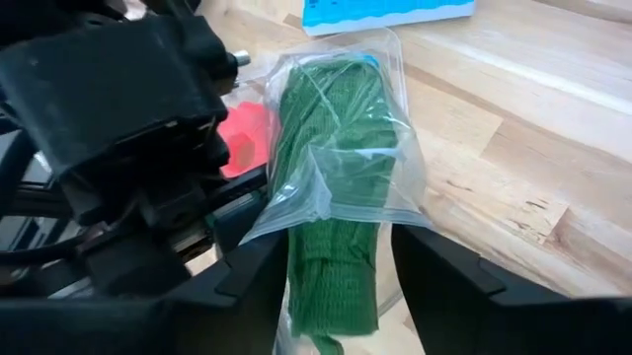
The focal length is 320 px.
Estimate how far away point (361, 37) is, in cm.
37.6
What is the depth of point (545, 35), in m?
0.305
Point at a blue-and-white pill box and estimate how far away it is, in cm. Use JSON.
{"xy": [332, 16], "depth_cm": 36.7}
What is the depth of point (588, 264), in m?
0.263
